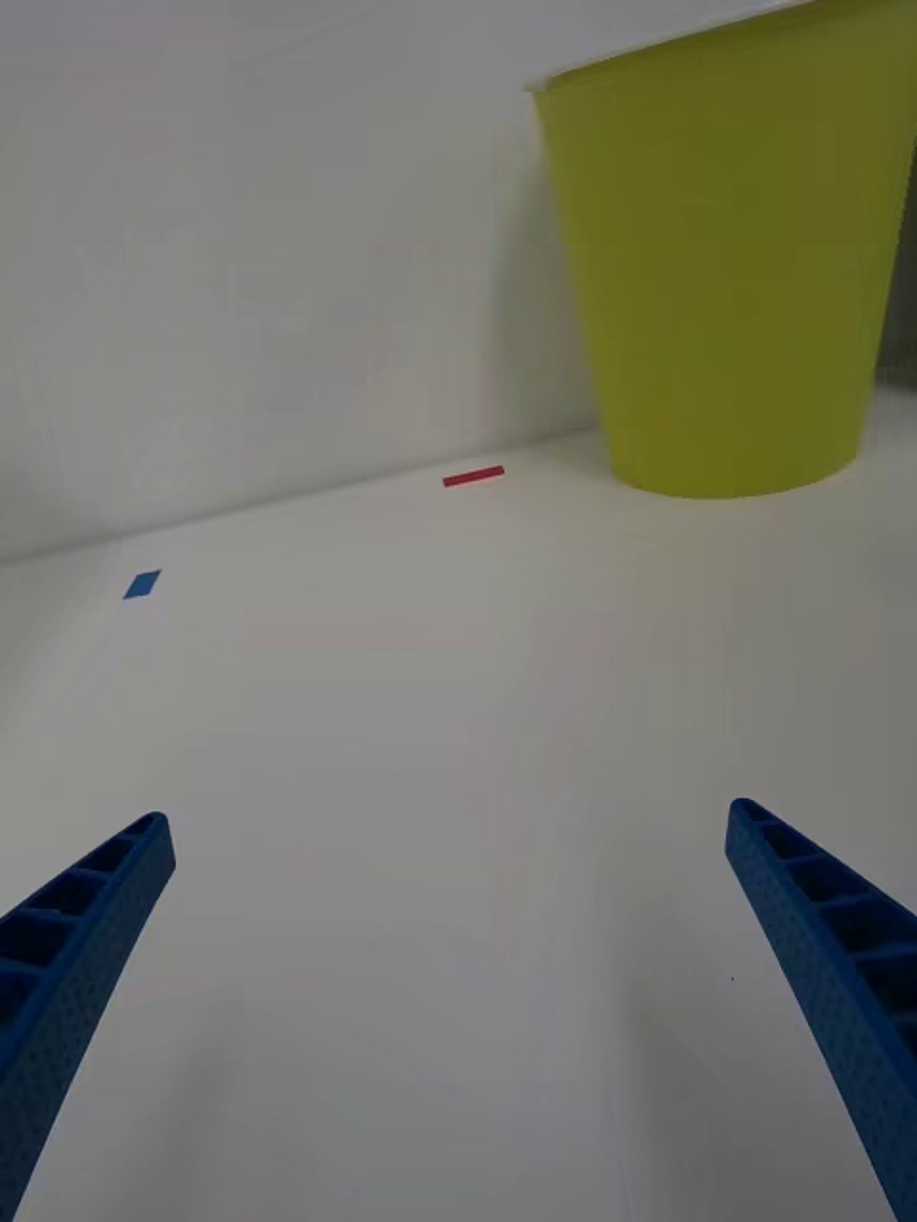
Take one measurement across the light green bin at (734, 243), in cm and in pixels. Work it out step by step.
Physical size ~ 23.6 cm
Edge pixels: (721, 27), (815, 480)
Size in pixels = sqrt((815 - 721)**2 + (480 - 27)**2) = 463 px
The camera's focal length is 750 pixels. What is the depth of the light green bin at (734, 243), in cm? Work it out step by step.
Depth = focal length * physical size / size in pixels = 750 * 23.6 / 463 = 38.2 cm
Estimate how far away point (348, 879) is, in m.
0.263
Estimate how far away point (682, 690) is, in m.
0.315
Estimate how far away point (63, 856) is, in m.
0.300
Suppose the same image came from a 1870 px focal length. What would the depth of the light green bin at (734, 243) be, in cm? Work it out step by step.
Depth = focal length * physical size / size in pixels = 1870 * 23.6 / 463 = 95.3 cm
